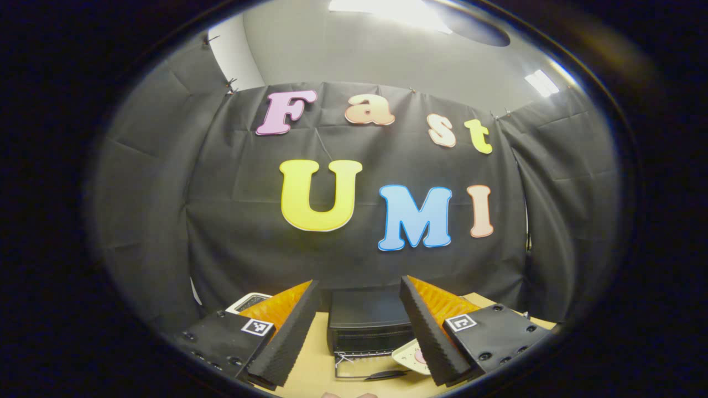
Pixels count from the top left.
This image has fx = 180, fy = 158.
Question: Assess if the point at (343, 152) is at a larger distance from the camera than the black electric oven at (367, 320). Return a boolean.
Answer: True

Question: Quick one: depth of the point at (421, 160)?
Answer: 79.4 cm from the camera.

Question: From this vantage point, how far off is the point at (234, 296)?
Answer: Looks like 60.1 cm.

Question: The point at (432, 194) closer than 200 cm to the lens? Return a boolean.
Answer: True

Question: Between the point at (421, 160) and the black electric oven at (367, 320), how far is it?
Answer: The distance is about 78.4 cm.

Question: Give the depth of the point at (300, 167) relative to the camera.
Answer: Looks like 73.7 cm.

